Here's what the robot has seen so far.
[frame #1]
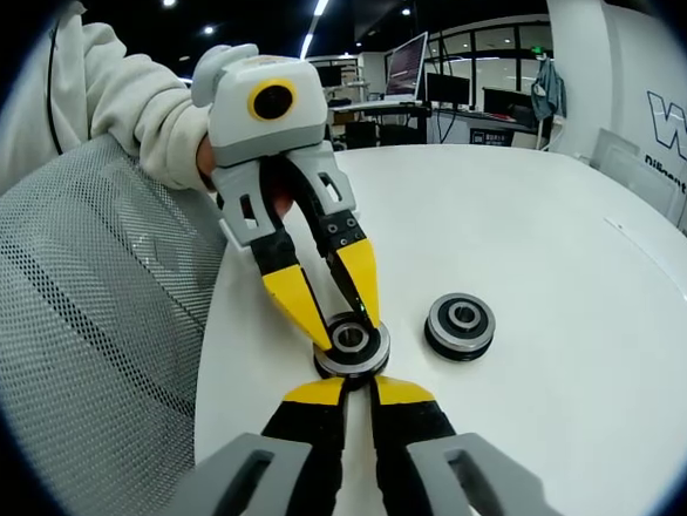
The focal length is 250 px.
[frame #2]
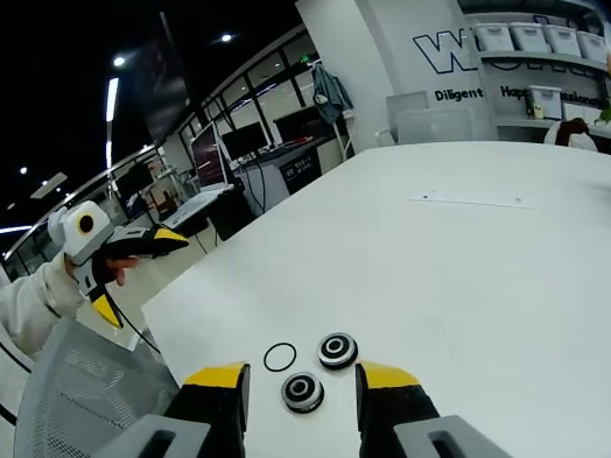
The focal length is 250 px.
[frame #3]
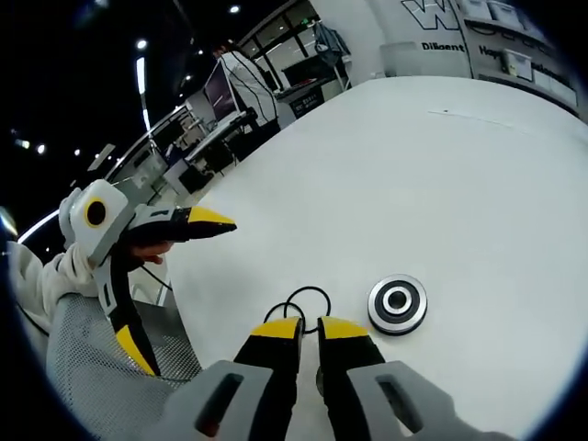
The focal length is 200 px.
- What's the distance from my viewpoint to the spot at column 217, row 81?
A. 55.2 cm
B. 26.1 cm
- A
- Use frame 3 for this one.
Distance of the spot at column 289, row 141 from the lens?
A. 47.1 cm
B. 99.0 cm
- A
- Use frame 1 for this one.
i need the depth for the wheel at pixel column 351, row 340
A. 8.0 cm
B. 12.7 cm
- B
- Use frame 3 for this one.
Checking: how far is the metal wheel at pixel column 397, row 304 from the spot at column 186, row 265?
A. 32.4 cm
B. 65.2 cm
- A
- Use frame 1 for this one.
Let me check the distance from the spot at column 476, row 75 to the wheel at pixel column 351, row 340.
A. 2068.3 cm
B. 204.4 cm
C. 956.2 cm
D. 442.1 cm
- D
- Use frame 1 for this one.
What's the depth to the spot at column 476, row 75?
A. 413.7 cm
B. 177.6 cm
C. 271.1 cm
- C
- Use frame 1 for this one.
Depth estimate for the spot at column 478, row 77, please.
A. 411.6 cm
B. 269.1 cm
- B
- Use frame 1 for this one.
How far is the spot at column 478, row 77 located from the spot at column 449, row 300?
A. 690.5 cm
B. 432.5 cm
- B
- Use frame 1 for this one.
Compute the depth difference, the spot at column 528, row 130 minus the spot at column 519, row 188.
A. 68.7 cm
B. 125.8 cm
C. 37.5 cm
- B
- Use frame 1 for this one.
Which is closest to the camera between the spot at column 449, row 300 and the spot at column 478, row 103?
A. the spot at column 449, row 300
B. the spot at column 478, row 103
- A
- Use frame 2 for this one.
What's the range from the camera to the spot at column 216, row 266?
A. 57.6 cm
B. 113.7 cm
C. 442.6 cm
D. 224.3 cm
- A
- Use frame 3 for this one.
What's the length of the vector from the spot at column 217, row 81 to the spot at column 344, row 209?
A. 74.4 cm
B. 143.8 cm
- A
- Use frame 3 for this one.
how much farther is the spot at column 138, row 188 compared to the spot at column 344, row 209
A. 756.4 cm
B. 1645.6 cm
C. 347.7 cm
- C
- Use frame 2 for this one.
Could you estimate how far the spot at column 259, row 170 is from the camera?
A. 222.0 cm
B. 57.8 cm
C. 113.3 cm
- A
